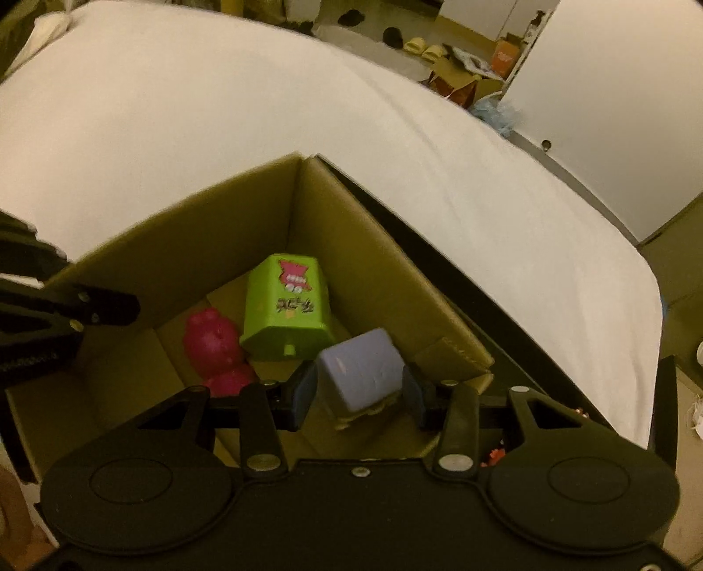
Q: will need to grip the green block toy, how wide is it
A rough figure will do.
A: about 2 inches
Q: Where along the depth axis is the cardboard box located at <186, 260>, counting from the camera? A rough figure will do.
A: about 7 inches
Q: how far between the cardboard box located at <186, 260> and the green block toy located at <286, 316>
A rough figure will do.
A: about 3 inches
